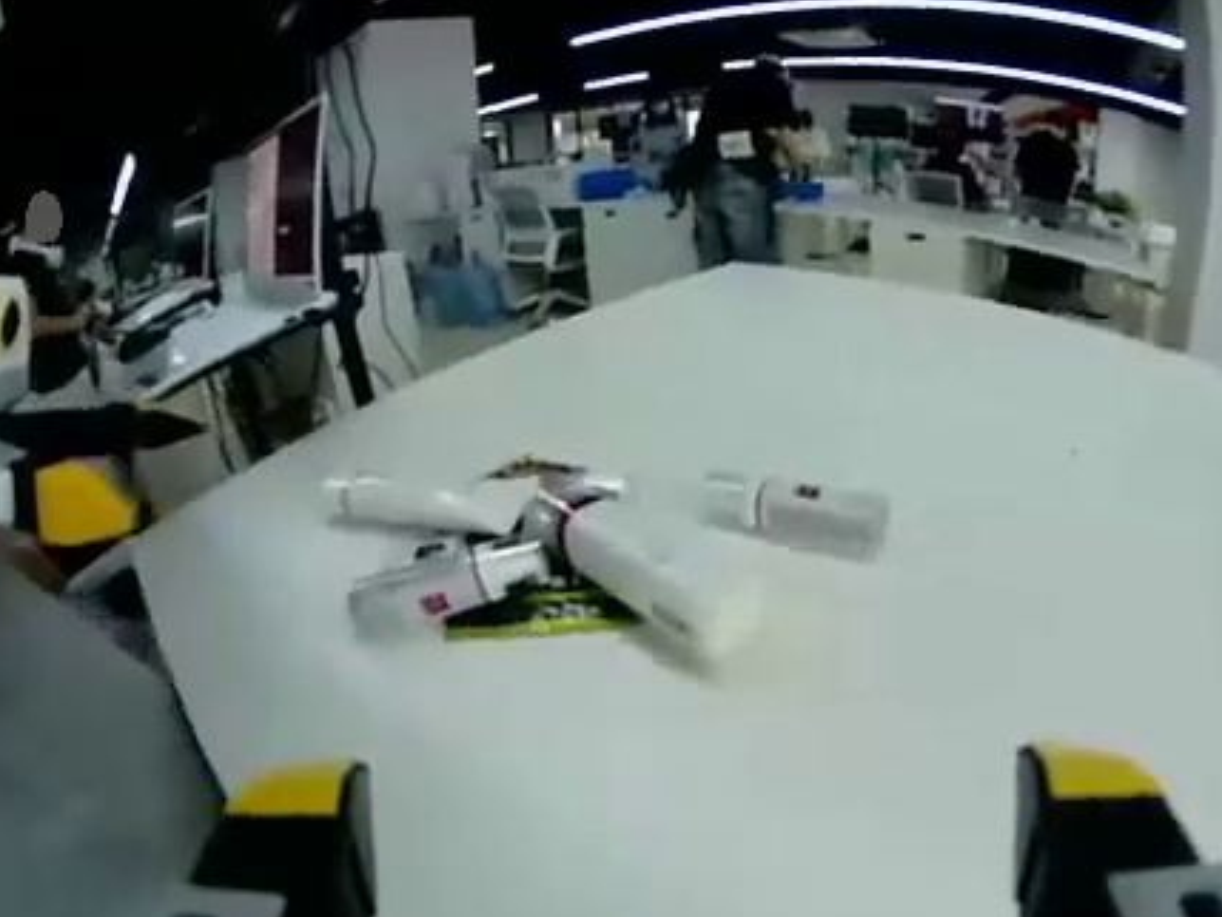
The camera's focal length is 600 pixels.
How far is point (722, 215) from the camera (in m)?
2.292
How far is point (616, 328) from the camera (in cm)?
80.0
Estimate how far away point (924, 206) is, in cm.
273.8
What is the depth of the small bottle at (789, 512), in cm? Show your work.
Real span: about 12.0 cm
Edges: (705, 499), (885, 528)
Apparent span = sqrt((885 - 705)^2 + (528 - 499)^2) = 182 px
Distance = focal length * real span / apparent span = 600 * 12.0 / 182 = 39.6 cm
